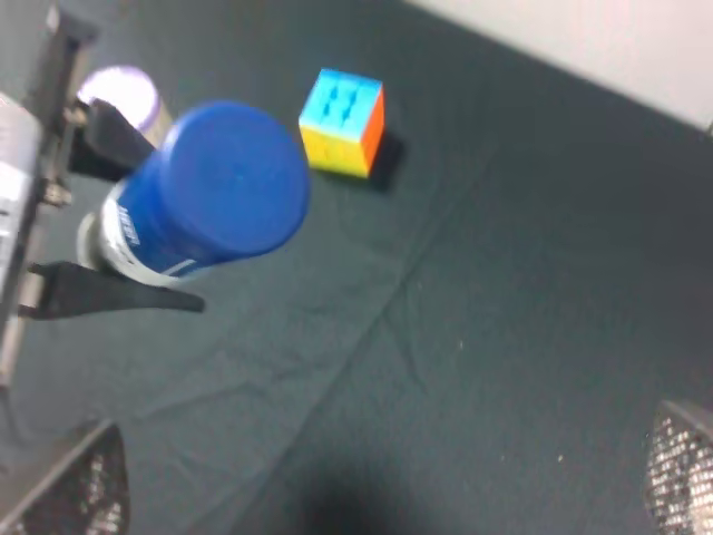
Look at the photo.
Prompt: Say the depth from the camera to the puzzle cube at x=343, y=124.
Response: About 556 mm

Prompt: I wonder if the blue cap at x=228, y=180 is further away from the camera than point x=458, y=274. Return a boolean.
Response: False

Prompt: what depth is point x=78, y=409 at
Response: About 523 mm

